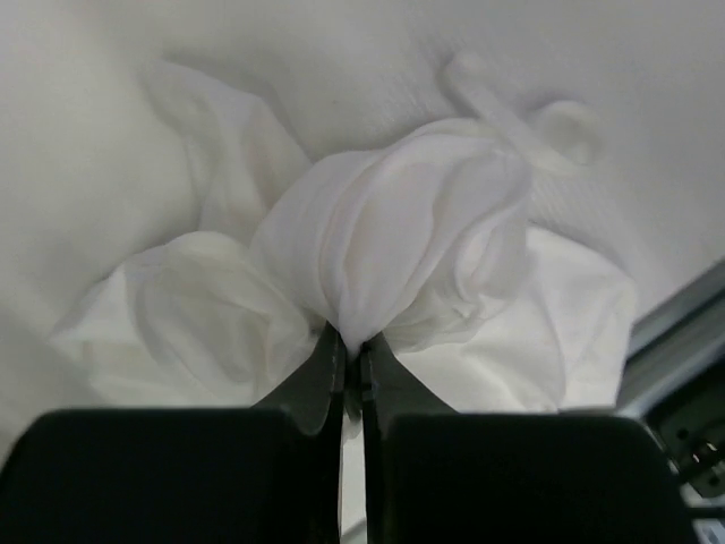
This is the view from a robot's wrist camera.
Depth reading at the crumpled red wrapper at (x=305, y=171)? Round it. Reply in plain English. I can't spot any crumpled red wrapper.
Tell me the depth offset from the point at (x=334, y=377) to the point at (x=571, y=401). Round it. Reply in plain English. The distance from the camera to the point at (x=571, y=401) exceeds that to the point at (x=334, y=377) by 11 cm.
